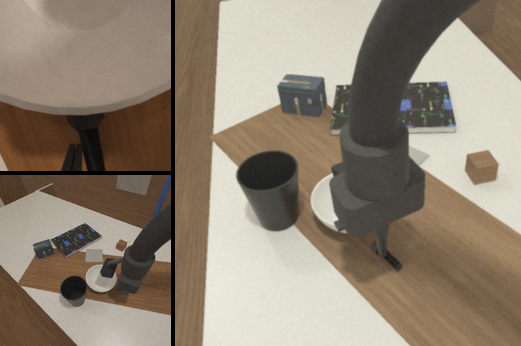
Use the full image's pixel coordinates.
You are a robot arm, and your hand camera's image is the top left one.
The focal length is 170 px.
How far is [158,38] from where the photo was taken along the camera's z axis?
0.243 feet

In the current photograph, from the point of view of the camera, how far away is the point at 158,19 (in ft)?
0.252

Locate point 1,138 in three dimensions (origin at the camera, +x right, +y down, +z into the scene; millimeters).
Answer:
(-55, 35, 118)

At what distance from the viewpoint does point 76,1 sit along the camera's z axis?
8.7cm

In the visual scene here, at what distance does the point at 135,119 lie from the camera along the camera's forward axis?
0.113m

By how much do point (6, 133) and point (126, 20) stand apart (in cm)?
10.1

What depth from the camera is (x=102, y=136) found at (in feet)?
0.384

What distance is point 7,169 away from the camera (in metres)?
0.127

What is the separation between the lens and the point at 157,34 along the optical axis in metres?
0.075

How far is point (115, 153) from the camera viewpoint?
12.1cm

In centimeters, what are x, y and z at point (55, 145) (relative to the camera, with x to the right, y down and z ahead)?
(-2.0, 4.0, 12.0)
